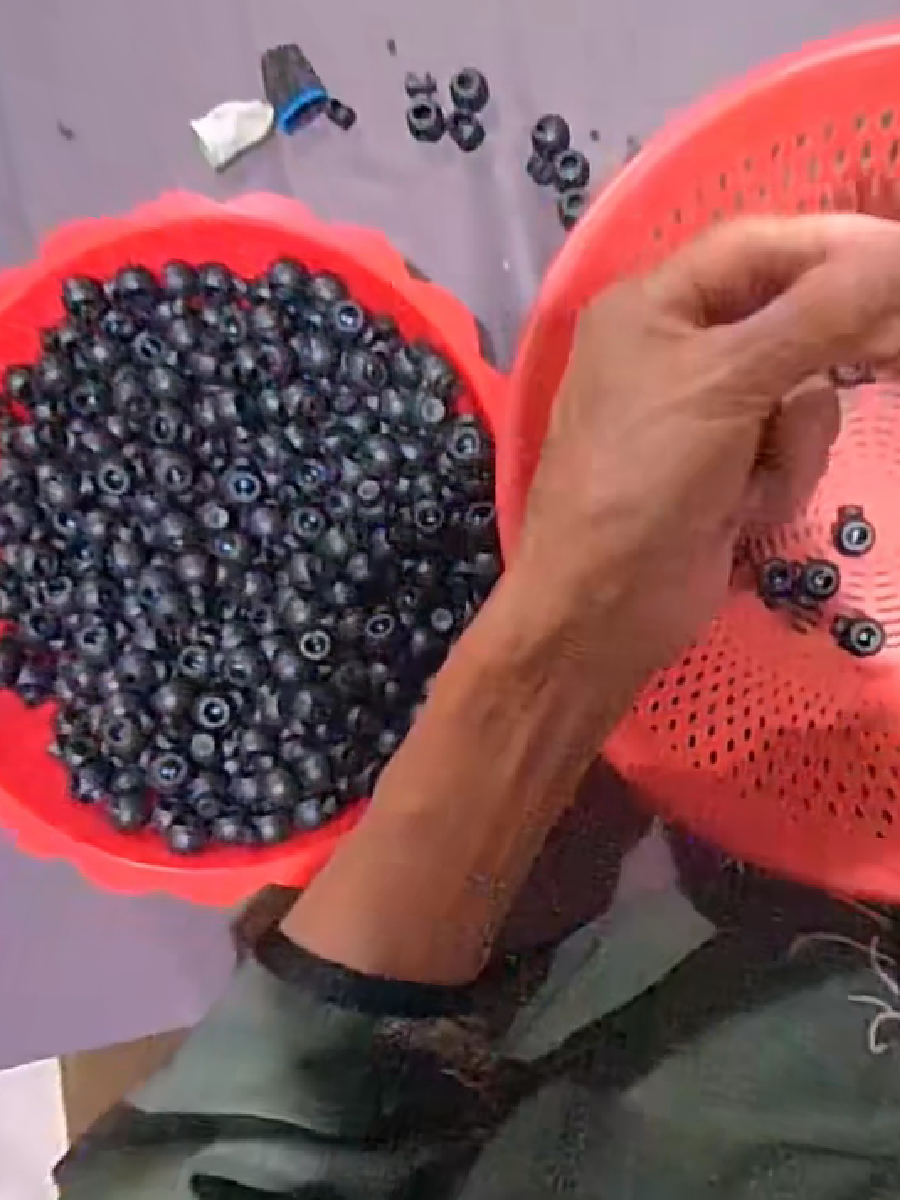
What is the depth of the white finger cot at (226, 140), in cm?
40.1
